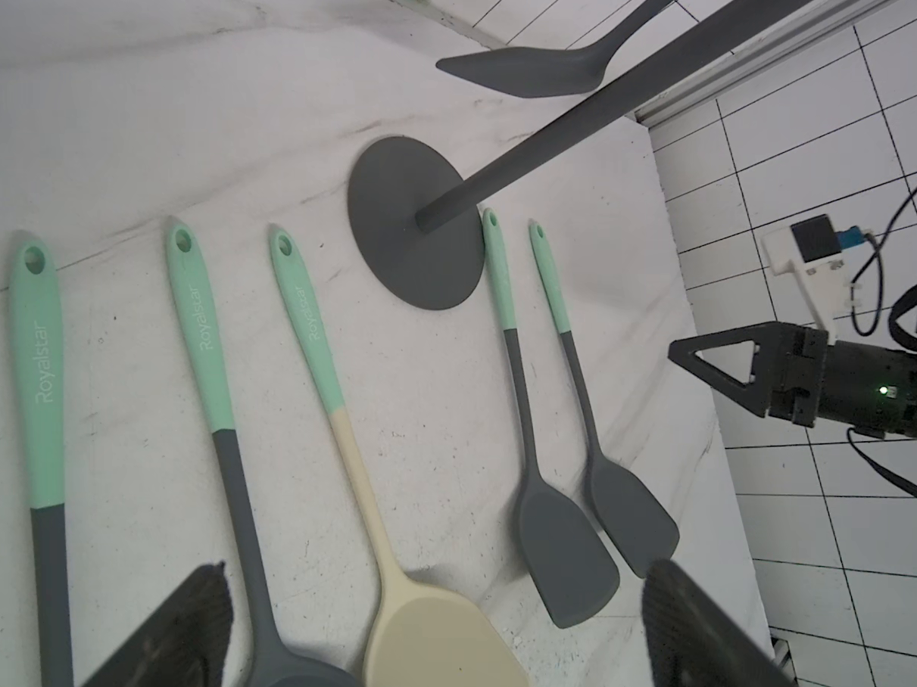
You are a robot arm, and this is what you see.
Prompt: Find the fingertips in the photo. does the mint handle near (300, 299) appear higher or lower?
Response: higher

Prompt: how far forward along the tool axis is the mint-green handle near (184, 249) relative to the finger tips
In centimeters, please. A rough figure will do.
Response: 21 centimeters

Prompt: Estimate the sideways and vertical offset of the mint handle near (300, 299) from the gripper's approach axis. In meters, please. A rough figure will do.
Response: 0.08 meters left; 0.06 meters down

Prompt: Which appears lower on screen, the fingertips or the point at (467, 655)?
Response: the point at (467, 655)

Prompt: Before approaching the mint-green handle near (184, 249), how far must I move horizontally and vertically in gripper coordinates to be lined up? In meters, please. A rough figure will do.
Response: 0.14 meters left; 0.02 meters down

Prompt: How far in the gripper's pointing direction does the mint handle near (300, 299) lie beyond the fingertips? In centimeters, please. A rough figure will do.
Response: 22 centimeters

